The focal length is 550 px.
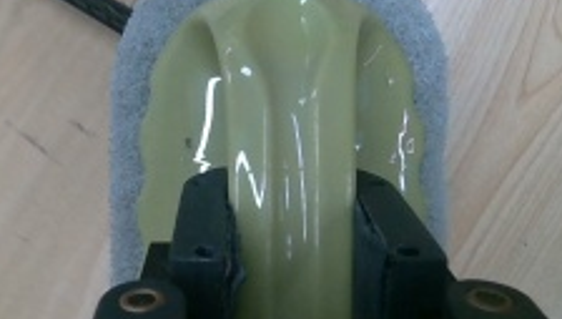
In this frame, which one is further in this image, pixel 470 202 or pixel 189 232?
pixel 470 202

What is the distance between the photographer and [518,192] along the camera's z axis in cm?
23.4

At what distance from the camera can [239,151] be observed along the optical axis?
90 mm

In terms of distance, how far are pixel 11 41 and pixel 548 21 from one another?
0.258 metres

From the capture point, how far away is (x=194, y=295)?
75 millimetres

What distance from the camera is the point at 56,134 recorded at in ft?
0.890

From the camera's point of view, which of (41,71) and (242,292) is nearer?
(242,292)

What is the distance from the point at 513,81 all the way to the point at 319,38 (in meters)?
0.173

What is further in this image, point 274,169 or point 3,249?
point 3,249

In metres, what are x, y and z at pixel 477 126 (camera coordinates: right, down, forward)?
(0.083, -0.014, 0.241)

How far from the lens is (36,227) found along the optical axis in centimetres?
26.6

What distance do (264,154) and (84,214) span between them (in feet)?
0.658

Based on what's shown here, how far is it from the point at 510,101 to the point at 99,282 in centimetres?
20.4

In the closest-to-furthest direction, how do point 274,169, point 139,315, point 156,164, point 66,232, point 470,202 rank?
point 139,315, point 274,169, point 156,164, point 470,202, point 66,232

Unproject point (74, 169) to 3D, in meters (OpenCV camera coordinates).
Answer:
(-0.105, 0.005, 0.268)

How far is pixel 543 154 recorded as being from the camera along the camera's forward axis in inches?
9.24

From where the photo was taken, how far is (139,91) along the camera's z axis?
120mm

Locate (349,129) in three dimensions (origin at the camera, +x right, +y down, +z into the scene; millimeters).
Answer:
(11, -5, 91)

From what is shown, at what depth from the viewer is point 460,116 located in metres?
0.242

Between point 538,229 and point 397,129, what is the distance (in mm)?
150

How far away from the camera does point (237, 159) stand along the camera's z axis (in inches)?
3.54

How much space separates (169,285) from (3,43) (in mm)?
259

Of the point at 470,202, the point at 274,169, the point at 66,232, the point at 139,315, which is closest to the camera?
the point at 139,315
